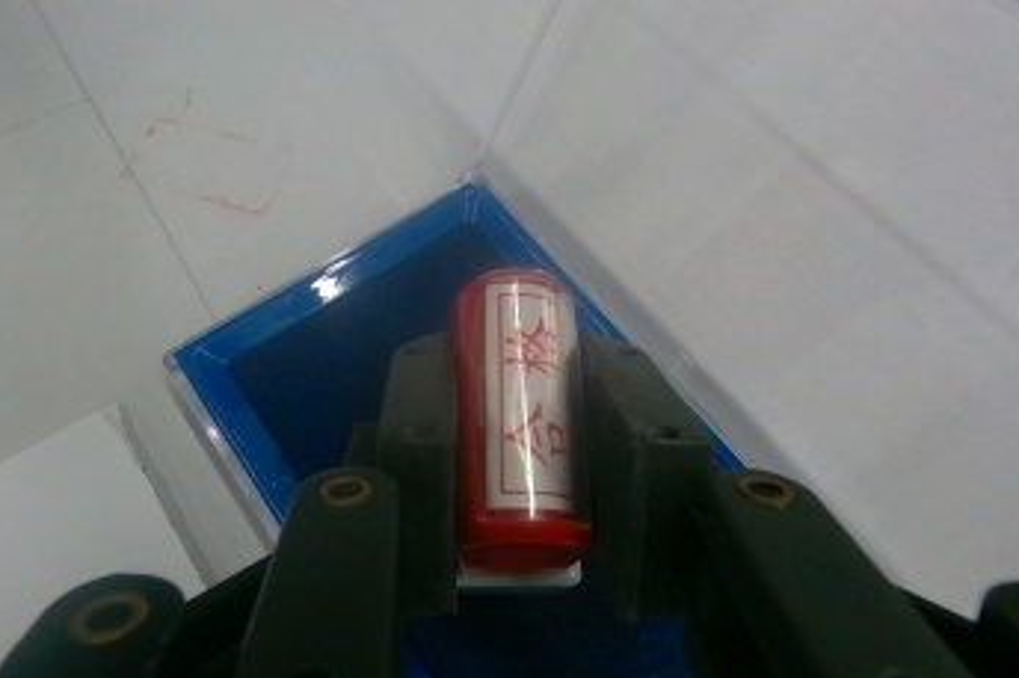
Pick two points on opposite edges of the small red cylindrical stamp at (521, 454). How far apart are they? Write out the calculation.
Physical size ≈ 4.7 cm
Opposite edges: (515, 270), (525, 572)
Size in the image = √((525 - 515)² + (572 - 270)²) = 302 px
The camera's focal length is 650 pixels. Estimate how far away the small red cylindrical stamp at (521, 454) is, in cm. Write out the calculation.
Depth = focal length × physical size / size in the image = 650 × 4.7 / 302 = 10.1 cm
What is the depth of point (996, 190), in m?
0.192
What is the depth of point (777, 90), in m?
0.203
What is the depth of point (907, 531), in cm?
14.6
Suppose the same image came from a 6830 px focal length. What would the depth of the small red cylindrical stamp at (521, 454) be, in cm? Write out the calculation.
Depth = focal length × physical size / size in the image = 6830 × 4.7 / 302 = 106.3 cm
